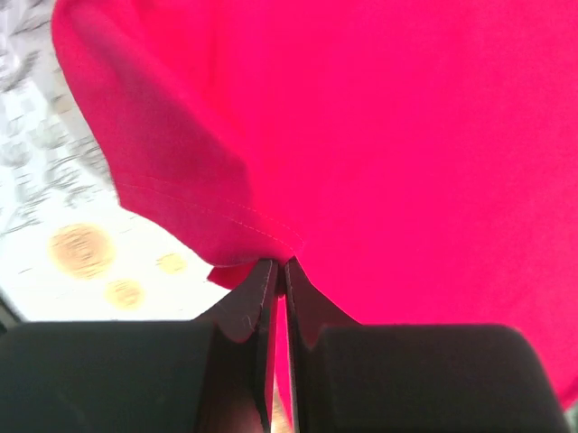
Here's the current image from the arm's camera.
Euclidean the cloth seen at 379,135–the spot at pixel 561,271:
10.0 in
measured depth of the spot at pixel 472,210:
12.1 in
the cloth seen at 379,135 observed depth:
10.3 in
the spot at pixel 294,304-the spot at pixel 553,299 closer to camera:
the spot at pixel 294,304
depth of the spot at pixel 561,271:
13.9 in
